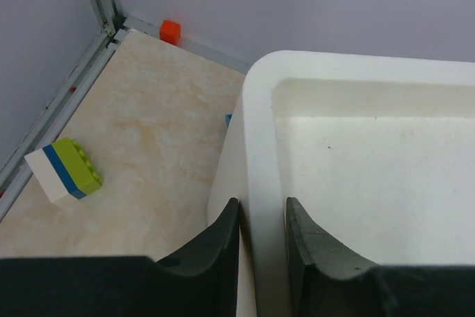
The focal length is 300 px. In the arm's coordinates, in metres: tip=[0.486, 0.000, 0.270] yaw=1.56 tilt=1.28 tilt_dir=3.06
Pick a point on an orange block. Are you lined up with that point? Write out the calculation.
Orange block: pixel (170, 27)
Spot straight below the gripper: (266, 204)
Gap right in the picture ≈ -0.097 m
Gap up in the picture ≈ 0.335 m
Picture right, in the arm's axes = (cos(yaw), sin(yaw)) = (cos(1.56), sin(1.56)) = (0.011, 1.000)
Picture up, in the arm's axes = (-sin(yaw), cos(yaw)) = (-1.000, 0.011)
Move = gap right * picture right + gap up * picture up = -0.097 * (0.011, 1.000) + 0.335 * (-1.000, 0.011) = (-0.336, -0.093) m
Target = tip + move = (0.486, 0.000) + (-0.336, -0.093) = (0.150, -0.093) m
Length of the move = sqrt((-0.336)^2 + (-0.093)^2) = 0.349 m
Lined up (within 0.02 m)? 0.349 >= 0.02, so no
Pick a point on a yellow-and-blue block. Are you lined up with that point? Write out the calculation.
Yellow-and-blue block: pixel (64, 171)
Spot straight below the gripper: (266, 204)
Gap right in the picture ≈ -0.179 m
Gap up in the picture ≈ 0.083 m
Picture right, in the arm's axes = (cos(yaw), sin(yaw)) = (cos(1.56), sin(1.56)) = (0.011, 1.000)
Picture up, in the arm's axes = (-sin(yaw), cos(yaw)) = (-1.000, 0.011)
Move = gap right * picture right + gap up * picture up = -0.179 * (0.011, 1.000) + 0.083 * (-1.000, 0.011) = (-0.085, -0.178) m
Target = tip + move = (0.486, 0.000) + (-0.085, -0.178) = (0.401, -0.178) m
Length of the move = sqrt((-0.085)^2 + (-0.178)^2) = 0.197 m
Lined up (within 0.02 m)? 0.197 >= 0.02, so no
